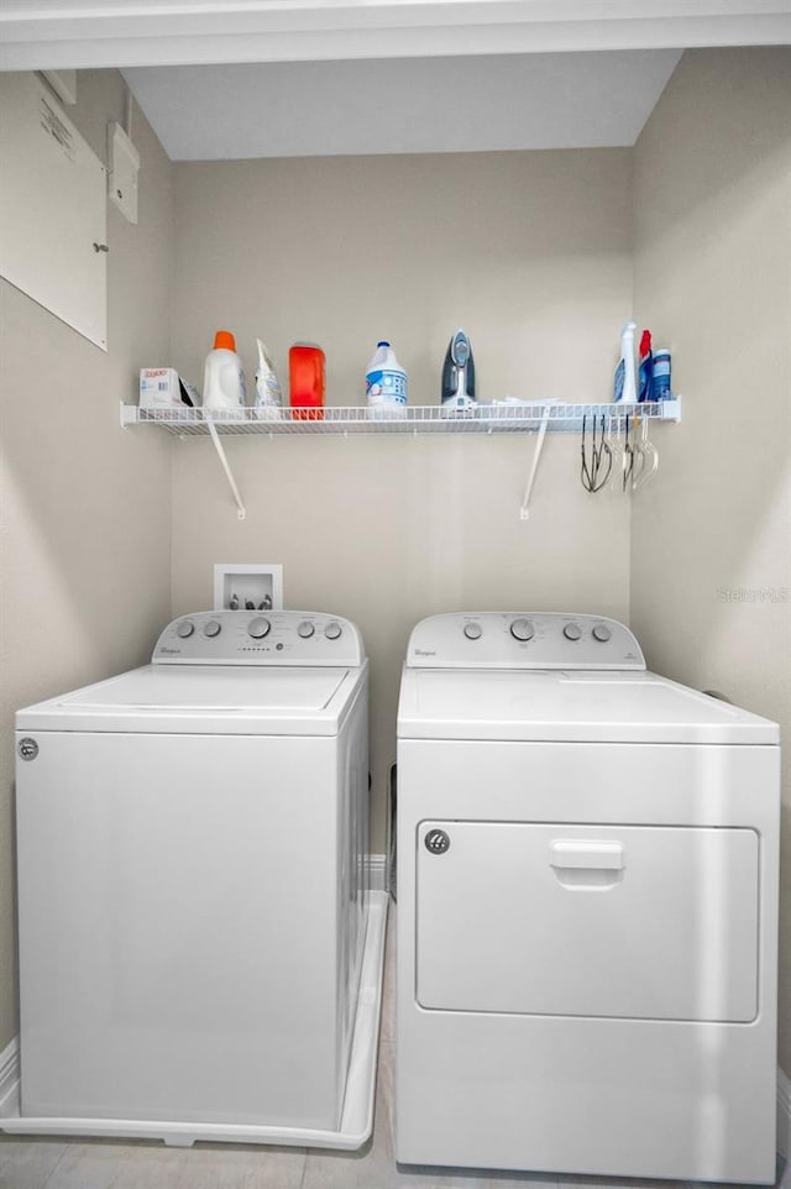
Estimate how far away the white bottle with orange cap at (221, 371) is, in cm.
181.7
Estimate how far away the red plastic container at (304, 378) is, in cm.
183.8
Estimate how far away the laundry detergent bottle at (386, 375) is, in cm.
177.0
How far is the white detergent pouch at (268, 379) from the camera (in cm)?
179.9
